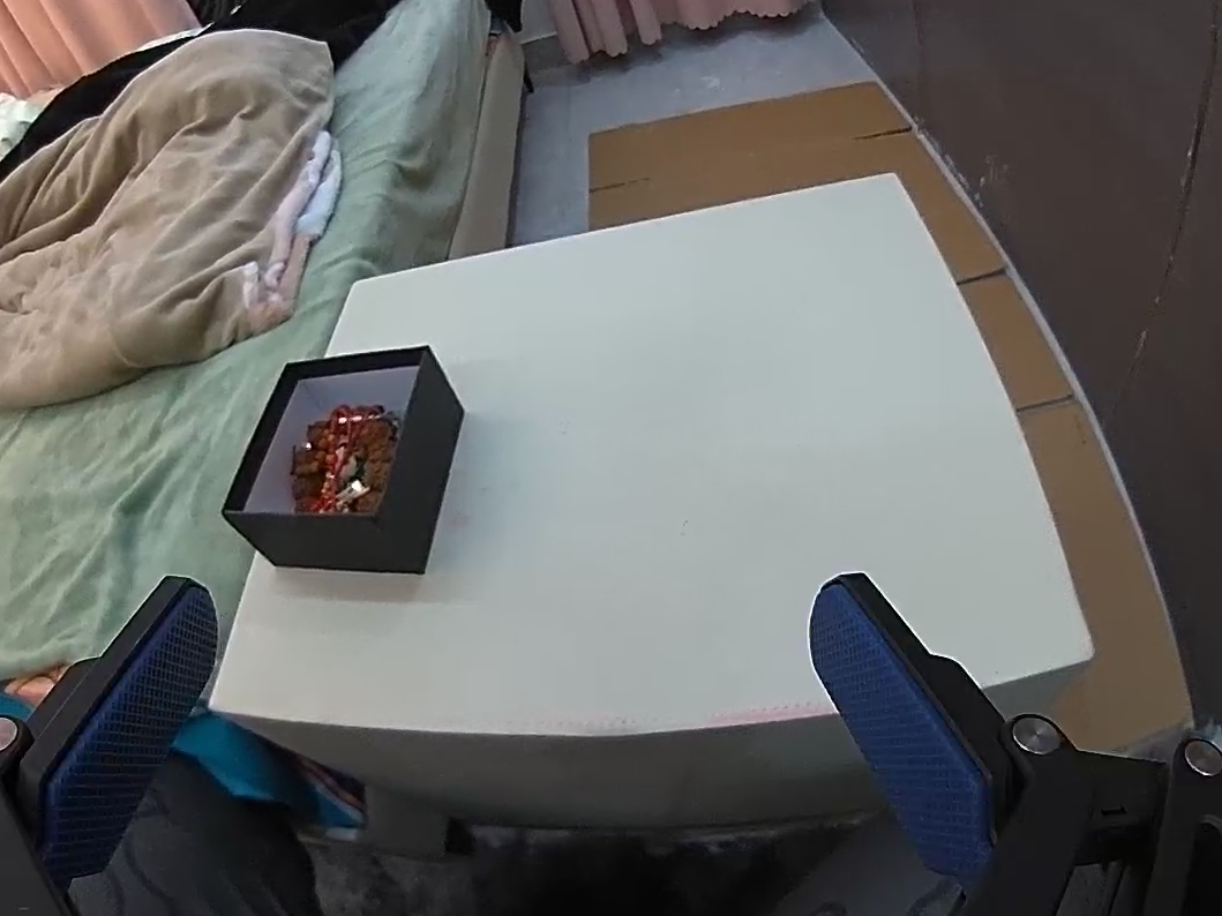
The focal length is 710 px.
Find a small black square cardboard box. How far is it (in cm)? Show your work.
Pixel: (426, 483)
Endpoints: (317, 568), (370, 353)
Span in pixels = √((370 - 317)² + (568 - 353)²) = 221 px
Real span ≈ 13.1 cm
Depth = focal length × real span / span in pixels = 710 × 13.1 / 221 = 42.1 cm
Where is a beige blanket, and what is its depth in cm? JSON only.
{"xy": [137, 245], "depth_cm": 67.7}
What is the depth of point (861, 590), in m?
0.095
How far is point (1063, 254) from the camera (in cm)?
70.8
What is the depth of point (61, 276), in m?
0.760
